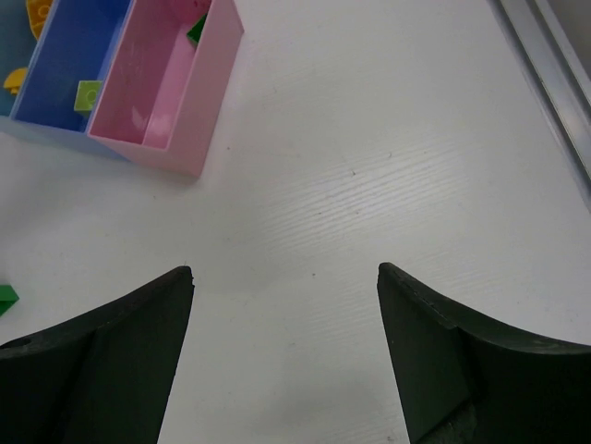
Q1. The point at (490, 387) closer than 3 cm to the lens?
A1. no

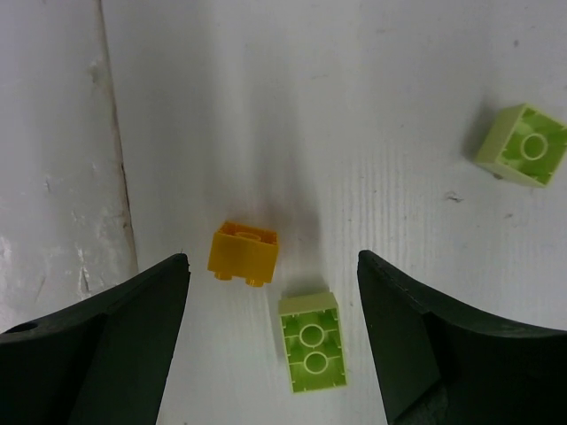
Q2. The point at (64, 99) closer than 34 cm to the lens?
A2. yes

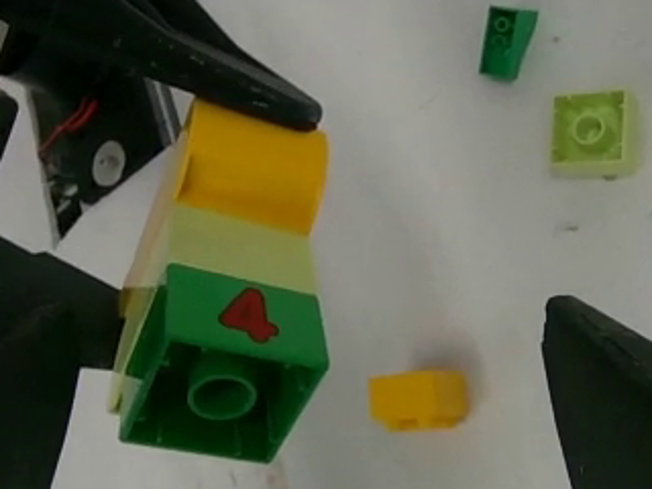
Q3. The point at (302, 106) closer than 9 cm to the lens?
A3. no

